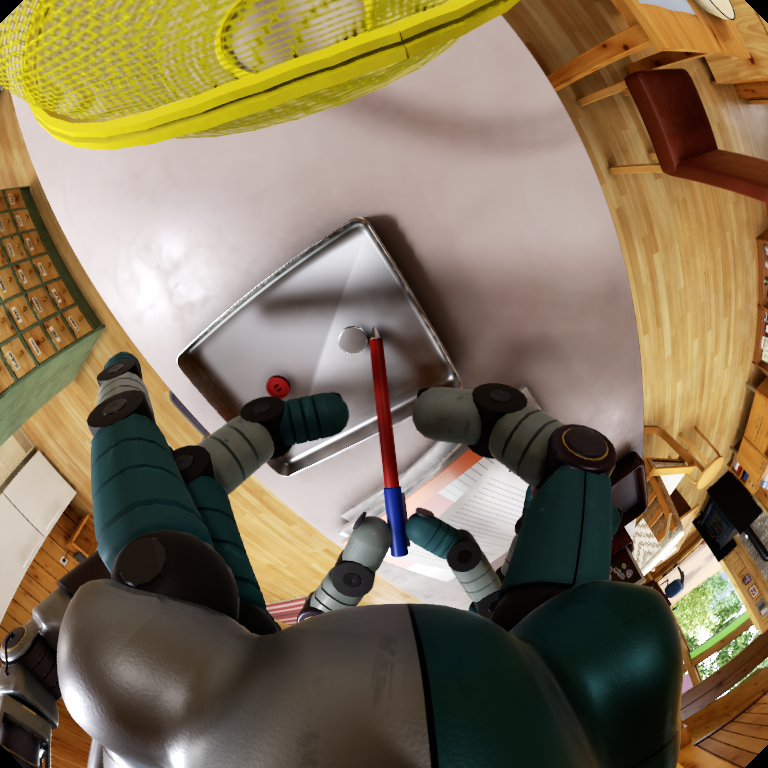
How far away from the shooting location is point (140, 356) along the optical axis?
1421mm

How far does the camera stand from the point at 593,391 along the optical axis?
291mm

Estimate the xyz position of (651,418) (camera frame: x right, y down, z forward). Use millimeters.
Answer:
(1998, 258, 1773)

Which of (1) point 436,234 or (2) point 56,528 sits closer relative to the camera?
(1) point 436,234

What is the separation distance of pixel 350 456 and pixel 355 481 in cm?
3.7

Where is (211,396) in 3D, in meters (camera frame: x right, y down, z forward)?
(-0.158, 0.011, 0.262)

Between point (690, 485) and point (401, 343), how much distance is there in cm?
432.4

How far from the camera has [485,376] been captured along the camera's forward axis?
277 millimetres

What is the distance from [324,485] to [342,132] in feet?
1.105

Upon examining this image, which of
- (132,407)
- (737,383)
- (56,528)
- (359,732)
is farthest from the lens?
(56,528)

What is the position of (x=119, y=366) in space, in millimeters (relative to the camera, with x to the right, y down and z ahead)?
(-141, -9, 128)

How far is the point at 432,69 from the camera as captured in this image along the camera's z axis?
15.1 cm

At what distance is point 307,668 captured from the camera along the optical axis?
26 mm

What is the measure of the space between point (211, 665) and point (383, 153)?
262 mm

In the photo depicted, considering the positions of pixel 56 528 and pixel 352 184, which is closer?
pixel 352 184

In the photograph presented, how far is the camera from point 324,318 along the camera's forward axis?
24.5 centimetres

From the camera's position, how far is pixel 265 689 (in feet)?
0.079

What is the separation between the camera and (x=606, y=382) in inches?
11.25

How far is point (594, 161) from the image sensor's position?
1.011 meters

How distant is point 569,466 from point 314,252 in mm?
212

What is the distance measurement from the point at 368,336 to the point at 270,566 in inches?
115.83

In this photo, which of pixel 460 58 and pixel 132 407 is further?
pixel 460 58

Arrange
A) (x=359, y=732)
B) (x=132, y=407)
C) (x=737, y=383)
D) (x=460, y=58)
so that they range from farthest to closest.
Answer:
(x=737, y=383)
(x=460, y=58)
(x=132, y=407)
(x=359, y=732)
